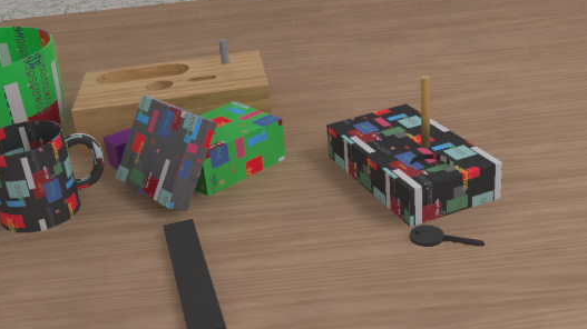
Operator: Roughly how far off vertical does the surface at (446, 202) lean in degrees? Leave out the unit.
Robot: 0
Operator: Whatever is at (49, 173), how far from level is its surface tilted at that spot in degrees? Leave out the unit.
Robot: 90
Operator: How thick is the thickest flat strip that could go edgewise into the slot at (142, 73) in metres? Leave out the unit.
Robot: 0.04
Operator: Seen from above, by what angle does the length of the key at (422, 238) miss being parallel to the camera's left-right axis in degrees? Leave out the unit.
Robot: 14
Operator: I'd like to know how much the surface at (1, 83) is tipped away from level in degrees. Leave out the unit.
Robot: 88
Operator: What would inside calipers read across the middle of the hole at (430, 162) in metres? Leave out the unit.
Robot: 0.03
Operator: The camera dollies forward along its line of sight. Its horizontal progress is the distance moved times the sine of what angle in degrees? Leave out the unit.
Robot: 63
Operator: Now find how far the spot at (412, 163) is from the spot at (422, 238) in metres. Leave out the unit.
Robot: 0.08
